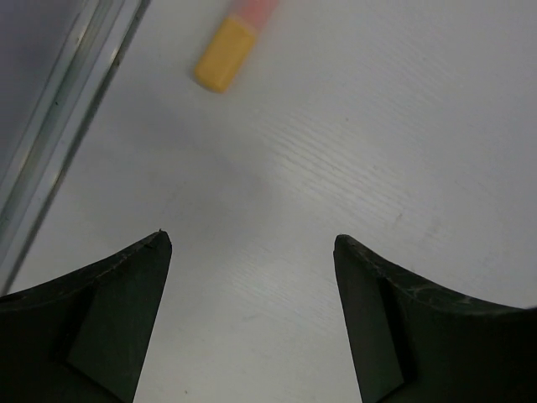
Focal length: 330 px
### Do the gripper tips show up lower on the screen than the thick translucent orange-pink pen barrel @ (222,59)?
yes

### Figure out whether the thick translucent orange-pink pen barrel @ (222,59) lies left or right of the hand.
left

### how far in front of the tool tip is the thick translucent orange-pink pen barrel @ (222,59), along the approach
approx. 11.6 centimeters

